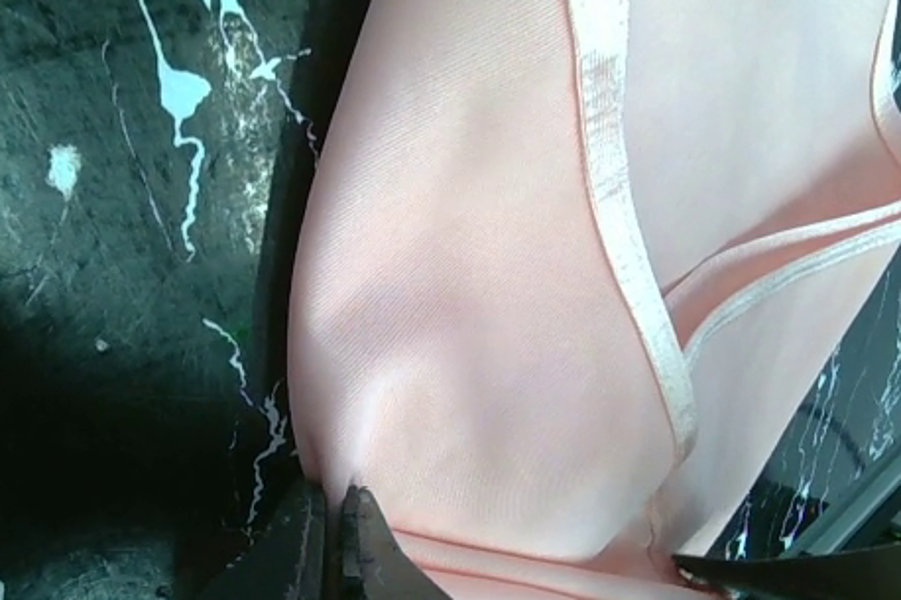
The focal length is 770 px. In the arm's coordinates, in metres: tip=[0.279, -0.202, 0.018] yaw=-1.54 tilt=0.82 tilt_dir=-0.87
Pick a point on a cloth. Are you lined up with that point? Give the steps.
Cloth: at (624, 178)
Where the gripper would land if it went straight down: (339, 502)
Gap right in the image ≈ 0.074 m
Gap up in the image ≈ 0.058 m
Image right, in the arm's axes = (cos(yaw), sin(yaw)) = (cos(-1.54), sin(-1.54)) = (0.031, -1.000)
Image up, in the arm's axes = (-sin(yaw), cos(yaw)) = (1.000, 0.031)
Move = gap right * image right + gap up * image up = 0.074 * (0.031, -1.000) + 0.058 * (1.000, 0.031) = (0.060, -0.072) m
New position = tip + move = (0.279, -0.202) + (0.060, -0.072) = (0.339, -0.274) m
Distance to move = sqrt(0.060^2 + (-0.072)^2) = 0.094 m
Lined up (within 0.02 m)? 0.094 >= 0.02, so no
